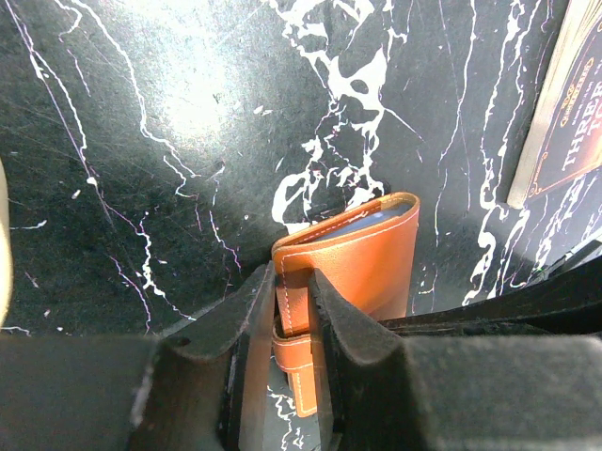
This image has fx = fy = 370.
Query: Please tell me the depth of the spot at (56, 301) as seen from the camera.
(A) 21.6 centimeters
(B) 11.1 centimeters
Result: B
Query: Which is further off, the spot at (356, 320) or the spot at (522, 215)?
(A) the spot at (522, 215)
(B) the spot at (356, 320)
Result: A
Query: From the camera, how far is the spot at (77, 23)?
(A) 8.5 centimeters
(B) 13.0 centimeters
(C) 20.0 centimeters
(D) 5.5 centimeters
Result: A
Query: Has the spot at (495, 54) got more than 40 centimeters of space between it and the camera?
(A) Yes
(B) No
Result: B
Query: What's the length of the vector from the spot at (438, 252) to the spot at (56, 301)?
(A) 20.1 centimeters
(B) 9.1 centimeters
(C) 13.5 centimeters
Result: A
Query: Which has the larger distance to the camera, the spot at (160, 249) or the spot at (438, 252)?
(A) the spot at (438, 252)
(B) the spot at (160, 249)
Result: A
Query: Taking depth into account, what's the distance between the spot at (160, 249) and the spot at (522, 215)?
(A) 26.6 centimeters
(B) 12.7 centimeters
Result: A
